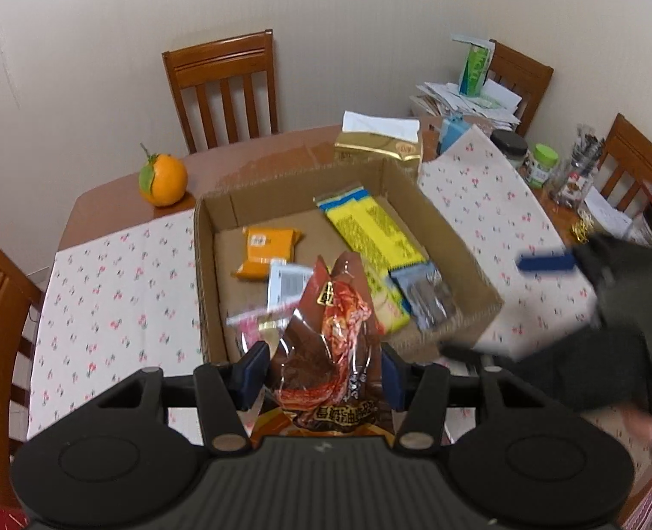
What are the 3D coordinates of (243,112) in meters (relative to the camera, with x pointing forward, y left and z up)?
(1.076, 0.306, 0.576)

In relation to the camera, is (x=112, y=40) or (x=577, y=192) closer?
(x=577, y=192)

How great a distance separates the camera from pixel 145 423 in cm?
5.9

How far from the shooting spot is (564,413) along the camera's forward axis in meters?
0.056

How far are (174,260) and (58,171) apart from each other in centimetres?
115.7

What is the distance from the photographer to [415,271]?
12.71 inches

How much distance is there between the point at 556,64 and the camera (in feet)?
2.710

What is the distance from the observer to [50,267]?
1250 mm

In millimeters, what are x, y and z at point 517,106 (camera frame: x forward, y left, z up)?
(1074, -829, 688)

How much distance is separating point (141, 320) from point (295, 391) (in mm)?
284

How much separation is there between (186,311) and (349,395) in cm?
27.1

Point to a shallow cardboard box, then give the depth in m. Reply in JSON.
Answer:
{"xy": [441, 236], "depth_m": 0.332}

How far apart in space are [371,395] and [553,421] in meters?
0.082

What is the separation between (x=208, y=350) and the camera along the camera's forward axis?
0.227 meters

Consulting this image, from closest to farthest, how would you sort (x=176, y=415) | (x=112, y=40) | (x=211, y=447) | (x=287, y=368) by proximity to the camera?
1. (x=211, y=447)
2. (x=287, y=368)
3. (x=176, y=415)
4. (x=112, y=40)

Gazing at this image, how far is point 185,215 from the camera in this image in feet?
1.445

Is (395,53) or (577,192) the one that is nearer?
(577,192)

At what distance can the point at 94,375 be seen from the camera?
279mm
